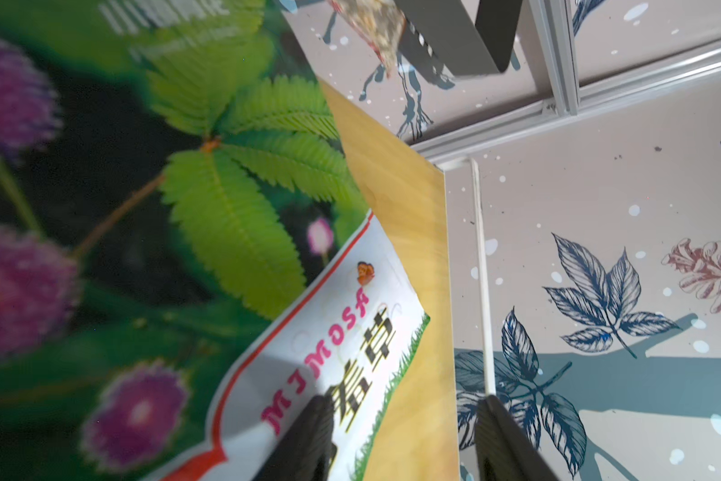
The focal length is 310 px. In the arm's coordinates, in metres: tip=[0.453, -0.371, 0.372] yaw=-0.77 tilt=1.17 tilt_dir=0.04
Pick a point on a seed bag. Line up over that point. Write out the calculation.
Seed bag: pixel (172, 194)
Spot straight below the gripper: (353, 398)
Error right in the picture ≈ -0.061 m
Error up in the picture ≈ 0.051 m
Picture right, in the arm's axes = (cos(yaw), sin(yaw)) = (cos(-0.77), sin(-0.77)) = (0.718, -0.696)
Picture up, in the arm's axes = (-sin(yaw), cos(yaw)) = (0.696, 0.718)
Move = error right × picture right + error up × picture up = -0.061 × (0.718, -0.696) + 0.051 × (0.696, 0.718) = (-0.008, 0.079) m
Target = tip + move = (0.453, -0.371) + (-0.008, 0.079) = (0.445, -0.292) m
Length of the move = √((-0.008)² + 0.079²) = 0.079 m
Lined up before moving (within 0.02 m)? 0.079 ≥ 0.02, so no
